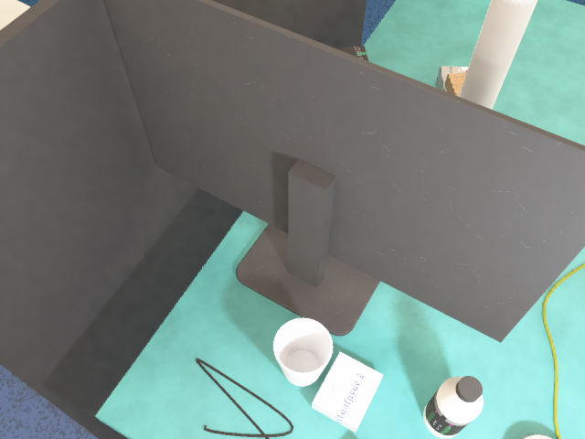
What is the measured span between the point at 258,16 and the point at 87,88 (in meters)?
0.460

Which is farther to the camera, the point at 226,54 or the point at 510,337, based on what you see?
the point at 510,337

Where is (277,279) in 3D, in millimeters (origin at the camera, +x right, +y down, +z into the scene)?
(-25, 100, 912)

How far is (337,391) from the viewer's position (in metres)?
0.790

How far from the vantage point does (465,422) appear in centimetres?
71.0

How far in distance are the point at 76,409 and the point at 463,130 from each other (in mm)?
915

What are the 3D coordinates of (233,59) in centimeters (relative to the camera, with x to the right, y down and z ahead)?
(-6.8, -18.4, 63.1)

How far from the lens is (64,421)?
1440mm

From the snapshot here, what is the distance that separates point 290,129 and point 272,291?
1.066 ft

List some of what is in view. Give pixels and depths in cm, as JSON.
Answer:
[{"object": "cup", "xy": [303, 350], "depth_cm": 85.0}]

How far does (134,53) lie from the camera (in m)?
0.729

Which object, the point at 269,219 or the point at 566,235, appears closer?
the point at 566,235

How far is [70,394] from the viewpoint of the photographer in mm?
1022

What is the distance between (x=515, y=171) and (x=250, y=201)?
0.435 metres

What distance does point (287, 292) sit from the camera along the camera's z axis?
2.949 feet

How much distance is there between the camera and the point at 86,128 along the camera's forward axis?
0.759 meters

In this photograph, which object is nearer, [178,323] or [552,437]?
[552,437]

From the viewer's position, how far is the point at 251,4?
103.1 cm
